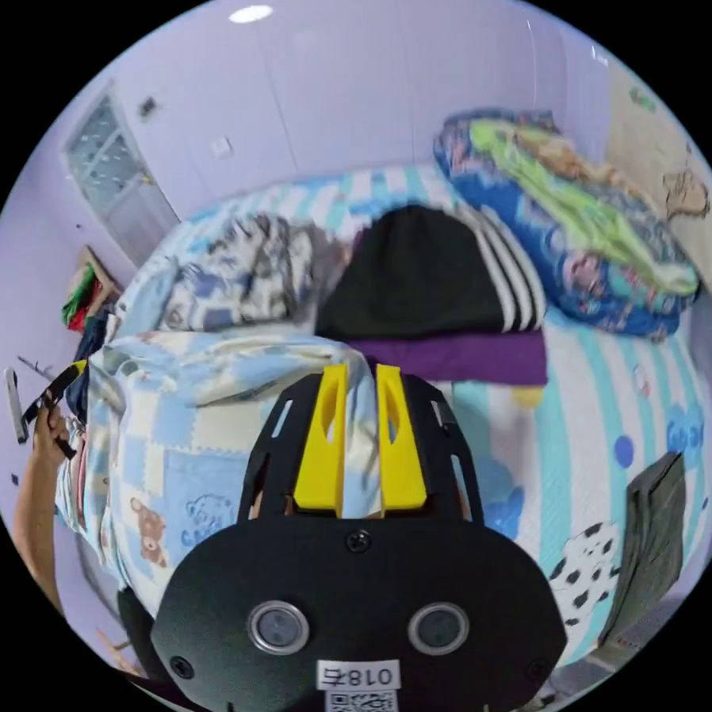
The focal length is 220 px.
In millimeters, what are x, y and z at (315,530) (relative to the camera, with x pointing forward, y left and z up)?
(44, 10, -42)

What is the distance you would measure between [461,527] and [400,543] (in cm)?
1.6

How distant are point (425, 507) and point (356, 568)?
0.095 ft

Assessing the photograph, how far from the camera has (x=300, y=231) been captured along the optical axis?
0.336 metres

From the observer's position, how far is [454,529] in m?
0.042

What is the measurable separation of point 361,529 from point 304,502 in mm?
21

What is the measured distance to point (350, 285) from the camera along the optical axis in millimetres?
315

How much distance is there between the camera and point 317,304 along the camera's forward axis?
0.318m

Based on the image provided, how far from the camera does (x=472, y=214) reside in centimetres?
33.4

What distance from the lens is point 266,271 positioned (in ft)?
1.008

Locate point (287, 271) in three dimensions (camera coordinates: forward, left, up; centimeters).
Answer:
(30.2, 9.8, 12.1)

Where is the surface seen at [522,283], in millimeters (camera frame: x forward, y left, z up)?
(238, -219, 99)

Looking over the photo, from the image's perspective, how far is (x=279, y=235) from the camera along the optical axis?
1.118 ft

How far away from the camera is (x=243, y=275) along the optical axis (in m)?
0.313

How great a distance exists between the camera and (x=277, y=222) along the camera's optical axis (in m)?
0.366
